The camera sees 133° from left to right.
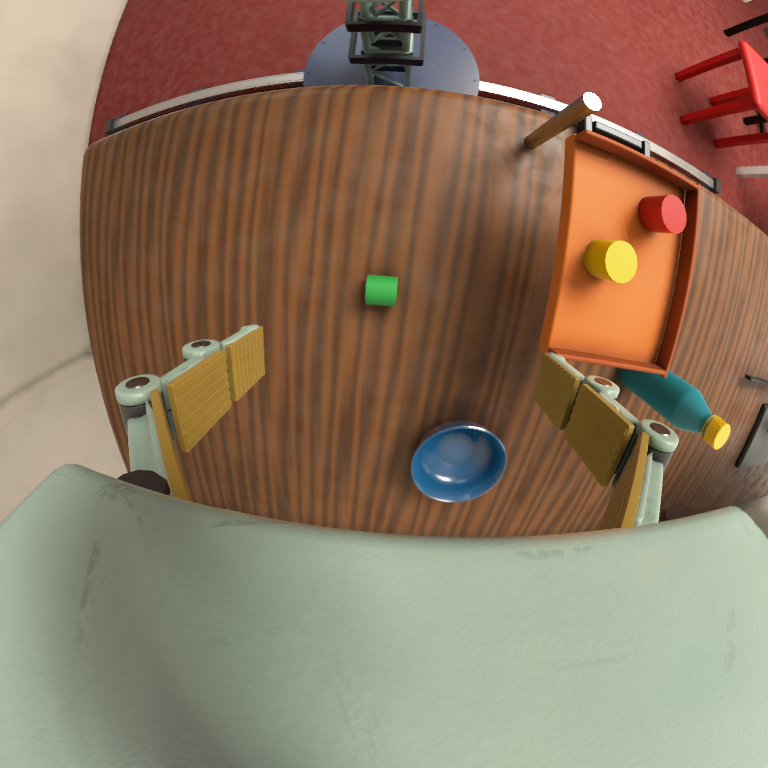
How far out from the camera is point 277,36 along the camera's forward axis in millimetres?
708

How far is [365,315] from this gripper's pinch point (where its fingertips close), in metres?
0.212

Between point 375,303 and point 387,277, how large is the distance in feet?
0.106

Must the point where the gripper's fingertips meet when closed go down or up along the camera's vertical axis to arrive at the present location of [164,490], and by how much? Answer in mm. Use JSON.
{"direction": "down", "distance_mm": 29}

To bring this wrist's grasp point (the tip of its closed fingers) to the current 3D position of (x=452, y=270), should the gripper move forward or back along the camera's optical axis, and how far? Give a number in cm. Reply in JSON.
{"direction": "forward", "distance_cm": 16.9}

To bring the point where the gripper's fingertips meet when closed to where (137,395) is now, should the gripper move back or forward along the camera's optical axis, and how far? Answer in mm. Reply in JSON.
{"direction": "back", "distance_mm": 101}

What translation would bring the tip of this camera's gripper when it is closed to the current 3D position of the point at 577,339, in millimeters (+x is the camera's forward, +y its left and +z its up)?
(59, -160, 26)

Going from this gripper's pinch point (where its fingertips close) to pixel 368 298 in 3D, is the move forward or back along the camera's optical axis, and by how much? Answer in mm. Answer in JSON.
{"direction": "forward", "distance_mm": 157}

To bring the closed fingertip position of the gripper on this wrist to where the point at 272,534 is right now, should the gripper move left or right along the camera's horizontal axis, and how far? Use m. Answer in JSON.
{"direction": "left", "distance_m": 0.023}

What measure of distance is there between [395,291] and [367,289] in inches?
1.20

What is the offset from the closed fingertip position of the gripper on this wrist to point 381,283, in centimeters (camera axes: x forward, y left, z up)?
(15.1, 1.5, 9.6)

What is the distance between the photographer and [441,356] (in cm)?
41.3

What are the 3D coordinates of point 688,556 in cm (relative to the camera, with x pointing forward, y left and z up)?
(2.5, -3.8, -2.2)

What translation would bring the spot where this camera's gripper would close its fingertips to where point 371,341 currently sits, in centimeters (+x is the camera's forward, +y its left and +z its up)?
(21.0, 2.8, 3.9)

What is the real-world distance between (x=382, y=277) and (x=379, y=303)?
1.16 inches

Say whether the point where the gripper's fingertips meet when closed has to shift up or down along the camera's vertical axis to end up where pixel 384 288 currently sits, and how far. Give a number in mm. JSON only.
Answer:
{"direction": "up", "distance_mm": 90}

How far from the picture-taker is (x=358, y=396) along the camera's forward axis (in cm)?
44.1

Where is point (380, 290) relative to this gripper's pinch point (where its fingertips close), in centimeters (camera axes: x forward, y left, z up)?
(15.1, 1.6, 8.8)

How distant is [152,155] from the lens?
30.6cm

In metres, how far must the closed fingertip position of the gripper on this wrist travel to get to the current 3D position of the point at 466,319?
0.222
